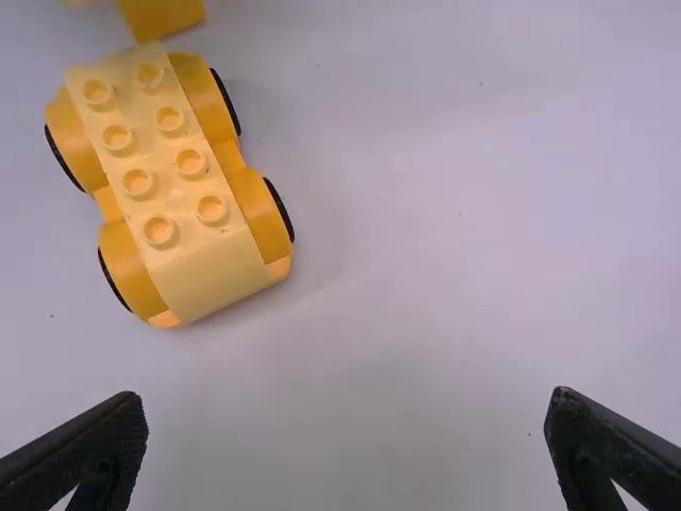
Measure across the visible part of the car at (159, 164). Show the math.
Real span ~ 8.7 cm
Edge pixels: (110, 57), (224, 305)
Apparent span = sqrt((224 - 110)**2 + (305 - 57)**2) = 273 px
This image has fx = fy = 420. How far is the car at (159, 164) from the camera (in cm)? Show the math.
Distance = focal length * real span / apparent span = 420 * 8.7 / 273 = 13.4 cm
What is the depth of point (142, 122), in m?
0.13
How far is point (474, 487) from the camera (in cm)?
15.7
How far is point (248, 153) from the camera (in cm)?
17.2
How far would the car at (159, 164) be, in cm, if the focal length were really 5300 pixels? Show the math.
Distance = focal length * real span / apparent span = 5300 * 8.7 / 273 = 168.9 cm
